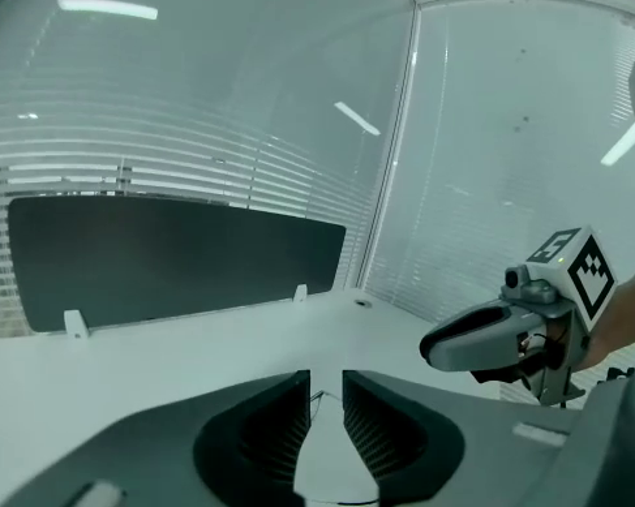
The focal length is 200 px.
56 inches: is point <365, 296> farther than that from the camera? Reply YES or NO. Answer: NO
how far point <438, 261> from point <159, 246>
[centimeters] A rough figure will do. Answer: 79 centimeters
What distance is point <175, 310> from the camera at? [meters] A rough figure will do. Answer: 0.34 meters
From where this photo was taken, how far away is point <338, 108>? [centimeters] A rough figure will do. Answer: 53 centimeters
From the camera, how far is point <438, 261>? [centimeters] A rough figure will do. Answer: 63 centimeters
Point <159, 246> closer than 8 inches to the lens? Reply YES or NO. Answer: NO
